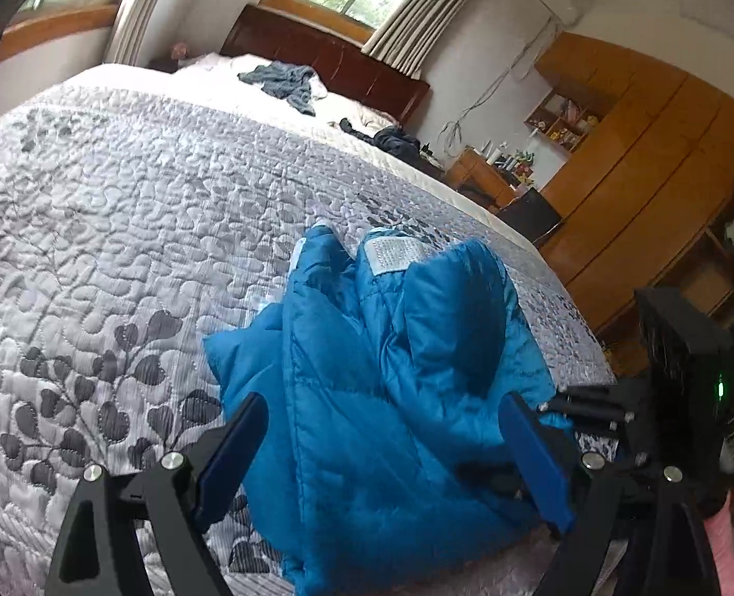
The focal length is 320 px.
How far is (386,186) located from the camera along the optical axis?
1.953ft

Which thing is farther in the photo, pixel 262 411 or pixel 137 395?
pixel 137 395

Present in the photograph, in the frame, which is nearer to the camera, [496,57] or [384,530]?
[384,530]

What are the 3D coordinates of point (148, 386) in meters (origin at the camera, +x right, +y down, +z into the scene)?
(-0.142, 0.054, 0.165)

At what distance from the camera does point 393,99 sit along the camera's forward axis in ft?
8.300

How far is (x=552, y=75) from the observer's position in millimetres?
2226

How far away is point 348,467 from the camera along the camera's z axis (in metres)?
0.144

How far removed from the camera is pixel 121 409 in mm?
145

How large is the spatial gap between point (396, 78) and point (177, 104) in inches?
102.98

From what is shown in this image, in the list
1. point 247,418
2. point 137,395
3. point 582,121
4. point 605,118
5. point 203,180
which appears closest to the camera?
point 247,418

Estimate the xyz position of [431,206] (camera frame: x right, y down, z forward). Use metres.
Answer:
(0.136, -0.197, 0.654)

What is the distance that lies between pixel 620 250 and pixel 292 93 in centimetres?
238.5

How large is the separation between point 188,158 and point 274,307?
27.2 cm

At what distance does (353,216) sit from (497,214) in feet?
7.156

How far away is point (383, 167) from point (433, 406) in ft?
2.065

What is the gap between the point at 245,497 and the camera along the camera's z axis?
0.517 ft

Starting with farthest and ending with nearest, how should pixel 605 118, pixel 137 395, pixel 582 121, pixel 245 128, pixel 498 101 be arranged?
pixel 498 101 → pixel 582 121 → pixel 605 118 → pixel 245 128 → pixel 137 395

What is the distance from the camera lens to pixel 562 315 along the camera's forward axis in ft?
2.323

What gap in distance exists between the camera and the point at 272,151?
18.24 inches

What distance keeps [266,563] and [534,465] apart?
164 millimetres

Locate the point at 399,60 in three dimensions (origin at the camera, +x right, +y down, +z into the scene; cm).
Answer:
(25.1, -211.3, 224.9)

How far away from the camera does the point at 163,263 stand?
0.231 meters

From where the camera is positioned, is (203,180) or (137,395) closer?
(137,395)
